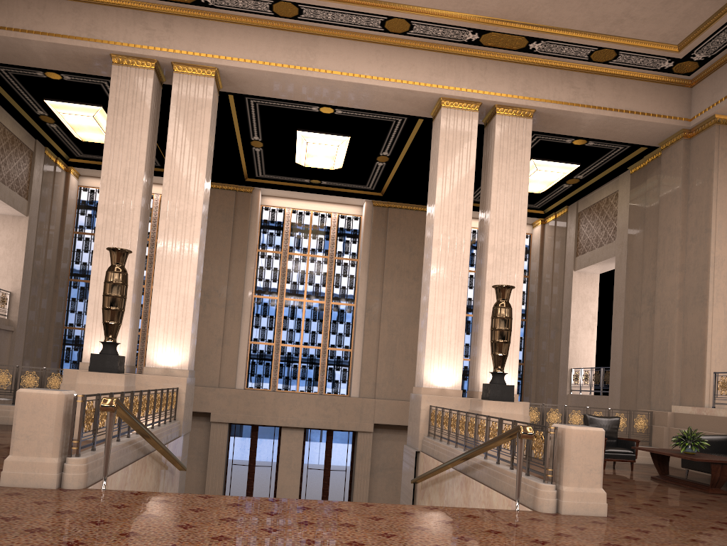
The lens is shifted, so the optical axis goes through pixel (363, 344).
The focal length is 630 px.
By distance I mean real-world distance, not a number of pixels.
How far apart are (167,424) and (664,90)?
1075cm

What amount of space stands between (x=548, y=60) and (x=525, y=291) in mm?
8578

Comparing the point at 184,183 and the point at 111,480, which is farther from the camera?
the point at 184,183

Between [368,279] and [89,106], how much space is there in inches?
322

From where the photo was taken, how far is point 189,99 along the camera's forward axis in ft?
35.5

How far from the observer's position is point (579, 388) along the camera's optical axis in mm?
16446

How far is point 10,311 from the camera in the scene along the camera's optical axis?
48.5 ft

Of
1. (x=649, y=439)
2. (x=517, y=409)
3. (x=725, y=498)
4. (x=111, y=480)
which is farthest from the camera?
(x=649, y=439)

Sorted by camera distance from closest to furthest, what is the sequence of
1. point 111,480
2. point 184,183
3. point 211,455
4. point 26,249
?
point 111,480, point 184,183, point 26,249, point 211,455

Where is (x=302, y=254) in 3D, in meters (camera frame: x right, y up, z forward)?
(-1.80, 2.63, 18.30)

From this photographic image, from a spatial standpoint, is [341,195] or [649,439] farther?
[341,195]

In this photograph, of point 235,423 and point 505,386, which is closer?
point 505,386

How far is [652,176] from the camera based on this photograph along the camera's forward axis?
13.1 metres

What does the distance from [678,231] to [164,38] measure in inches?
391

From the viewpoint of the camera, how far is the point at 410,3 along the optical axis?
1022 centimetres

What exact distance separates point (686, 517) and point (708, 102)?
858 cm

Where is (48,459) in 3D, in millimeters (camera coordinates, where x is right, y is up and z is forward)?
(-2635, -959, 5234)

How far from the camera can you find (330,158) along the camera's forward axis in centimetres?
1473

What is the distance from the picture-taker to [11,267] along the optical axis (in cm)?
1483

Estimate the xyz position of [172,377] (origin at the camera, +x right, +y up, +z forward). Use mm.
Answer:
(-3130, -540, 10270)

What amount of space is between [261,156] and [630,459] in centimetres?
1092

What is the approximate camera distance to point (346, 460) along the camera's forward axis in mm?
17726

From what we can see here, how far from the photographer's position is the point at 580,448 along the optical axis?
5.83 m
